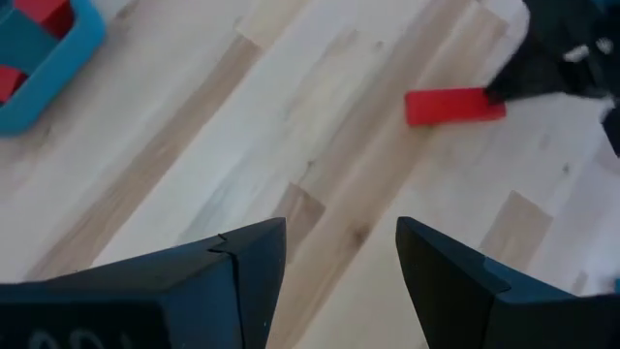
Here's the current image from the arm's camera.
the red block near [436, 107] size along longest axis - 91 mm
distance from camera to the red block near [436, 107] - 285 mm
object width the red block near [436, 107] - 30 mm
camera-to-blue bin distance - 241 mm
